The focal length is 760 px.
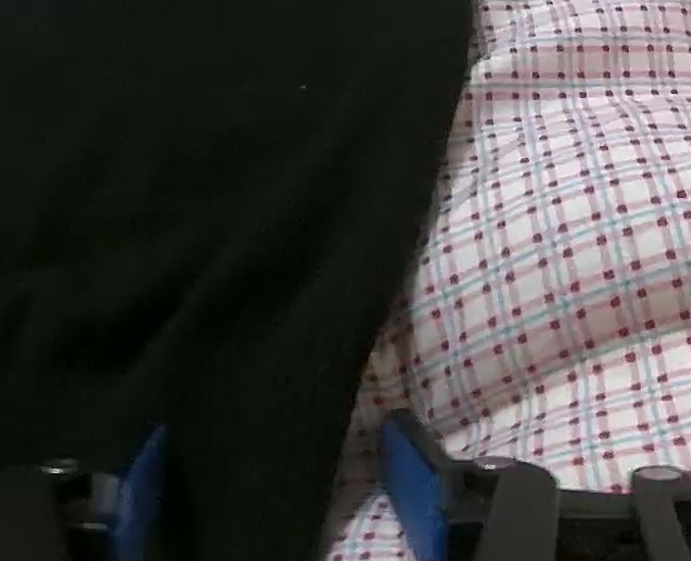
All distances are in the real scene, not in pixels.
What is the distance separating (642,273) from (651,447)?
38 mm

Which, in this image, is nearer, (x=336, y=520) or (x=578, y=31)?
(x=336, y=520)

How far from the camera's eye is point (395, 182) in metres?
0.180

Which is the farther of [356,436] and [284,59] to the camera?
[284,59]

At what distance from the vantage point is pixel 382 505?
15.0 centimetres

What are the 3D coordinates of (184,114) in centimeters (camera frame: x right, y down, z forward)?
(-4.6, -4.8, 21.2)

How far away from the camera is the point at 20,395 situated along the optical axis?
0.588 ft

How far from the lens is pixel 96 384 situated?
0.177 meters

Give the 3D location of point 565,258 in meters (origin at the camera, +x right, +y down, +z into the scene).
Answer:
(0.048, -0.005, 0.158)

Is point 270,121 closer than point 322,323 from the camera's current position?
No

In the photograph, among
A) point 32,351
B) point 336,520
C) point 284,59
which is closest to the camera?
point 336,520

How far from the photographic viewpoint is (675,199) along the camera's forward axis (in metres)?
0.156

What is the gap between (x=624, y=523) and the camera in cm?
8.8

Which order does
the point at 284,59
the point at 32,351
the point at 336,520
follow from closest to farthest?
the point at 336,520 < the point at 32,351 < the point at 284,59

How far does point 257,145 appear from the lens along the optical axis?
0.199 meters

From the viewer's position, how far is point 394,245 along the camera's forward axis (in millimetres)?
168

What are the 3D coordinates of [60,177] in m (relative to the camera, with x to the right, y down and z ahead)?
(-0.084, -0.031, 0.212)

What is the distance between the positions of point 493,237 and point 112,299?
0.094 meters

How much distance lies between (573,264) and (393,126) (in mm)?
60

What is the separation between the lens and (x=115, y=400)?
17.2 cm

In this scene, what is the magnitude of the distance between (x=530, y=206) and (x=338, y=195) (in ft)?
0.152

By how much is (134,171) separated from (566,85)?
0.400ft

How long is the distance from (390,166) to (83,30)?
13.9 centimetres
